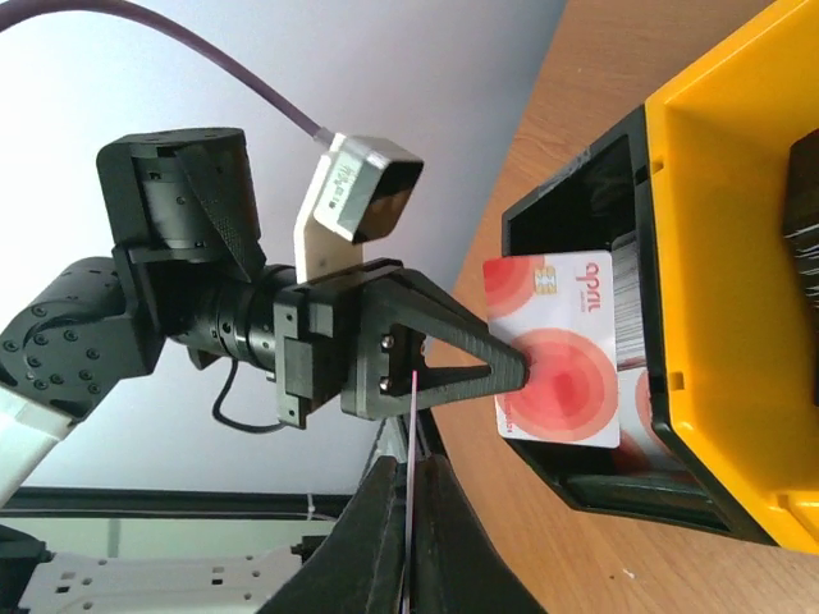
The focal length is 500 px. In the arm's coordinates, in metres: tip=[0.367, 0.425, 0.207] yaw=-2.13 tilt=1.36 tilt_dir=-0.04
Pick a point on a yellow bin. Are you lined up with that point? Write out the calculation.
Yellow bin: pixel (726, 122)
Spot straight below the gripper: right of the image
Offset right in the image ≈ 0.010 m (measured in the arm's xy plane; from this camera angle, the point appears left of the landing spot)
Offset up in the image ≈ 0.148 m
Image right, in the arm's axes = (cos(yaw), sin(yaw)) = (cos(-2.13), sin(-2.13)) = (-0.531, -0.848)
Image up, in the arm's axes = (-sin(yaw), cos(yaw)) = (0.848, -0.531)
Move = offset right * image right + offset up * image up = 0.010 * (-0.531, -0.848) + 0.148 * (0.848, -0.531) = (0.120, -0.087) m
New position = tip + move = (0.367, 0.425) + (0.120, -0.087) = (0.487, 0.338) m
Distance to move = sqrt(0.120^2 + (-0.087)^2) = 0.148 m
Lined up (within 0.02 m)? 0.148 >= 0.02, so no
